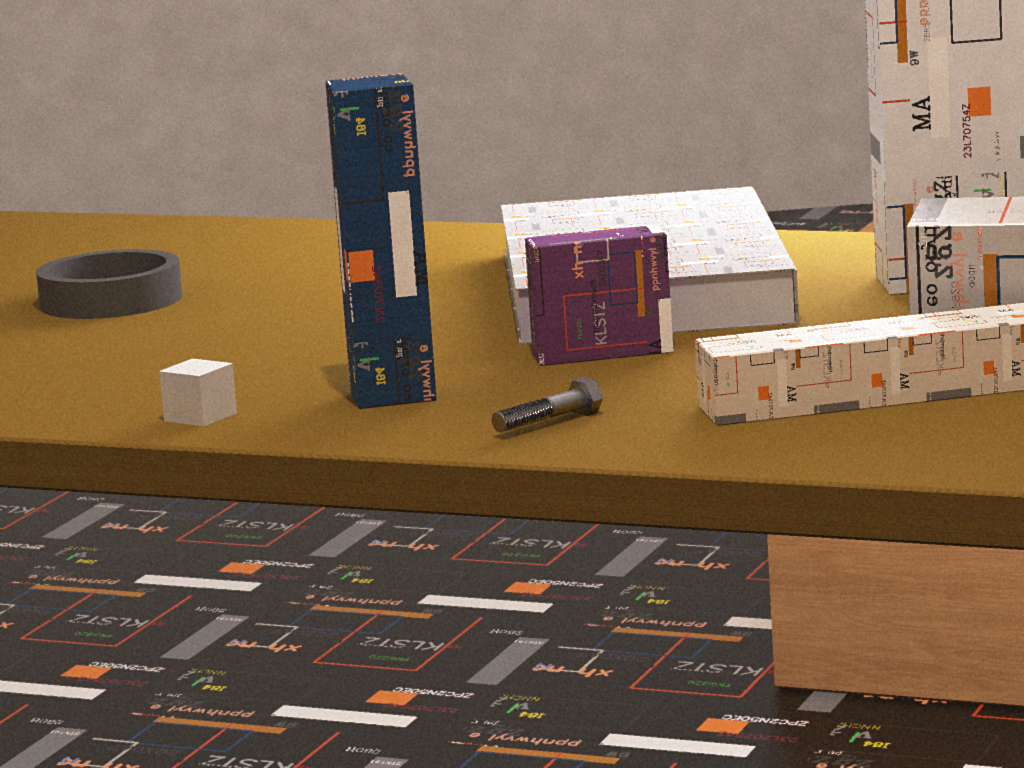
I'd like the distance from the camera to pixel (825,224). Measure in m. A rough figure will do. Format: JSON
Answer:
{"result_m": 5.4}
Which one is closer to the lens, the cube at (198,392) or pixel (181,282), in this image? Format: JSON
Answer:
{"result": "cube at (198,392)"}
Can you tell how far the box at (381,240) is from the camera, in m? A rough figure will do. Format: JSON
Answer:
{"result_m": 1.9}
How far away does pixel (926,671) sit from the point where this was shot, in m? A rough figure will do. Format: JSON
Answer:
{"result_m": 3.3}
